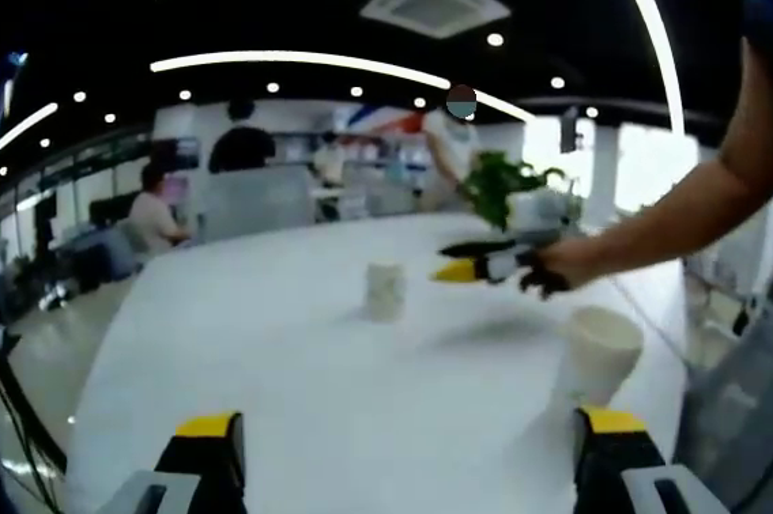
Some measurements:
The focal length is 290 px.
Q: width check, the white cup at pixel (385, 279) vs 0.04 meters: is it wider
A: yes
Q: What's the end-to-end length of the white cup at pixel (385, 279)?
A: 3.2 inches
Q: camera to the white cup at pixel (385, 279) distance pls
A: 15.6 inches
